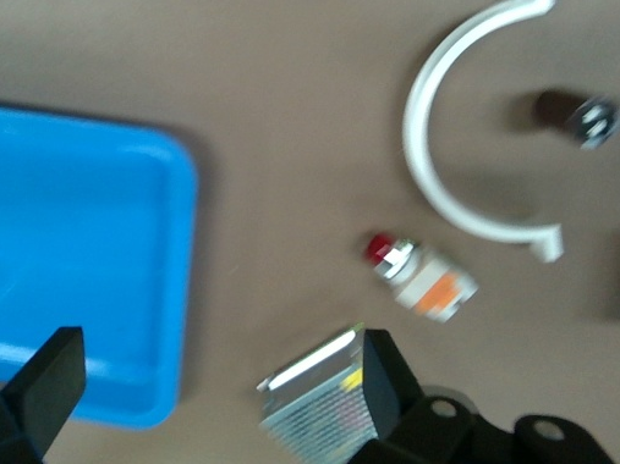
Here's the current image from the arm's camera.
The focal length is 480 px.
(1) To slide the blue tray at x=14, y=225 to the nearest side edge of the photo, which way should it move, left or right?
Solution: Left
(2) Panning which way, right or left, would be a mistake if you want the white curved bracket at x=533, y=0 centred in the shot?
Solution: Left
